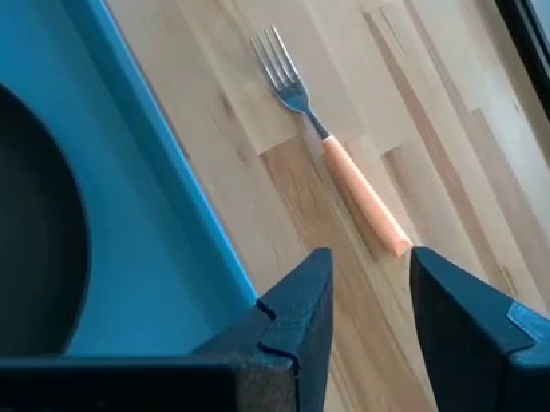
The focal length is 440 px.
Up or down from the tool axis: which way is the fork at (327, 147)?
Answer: Down.
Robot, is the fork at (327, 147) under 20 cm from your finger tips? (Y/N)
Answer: N.
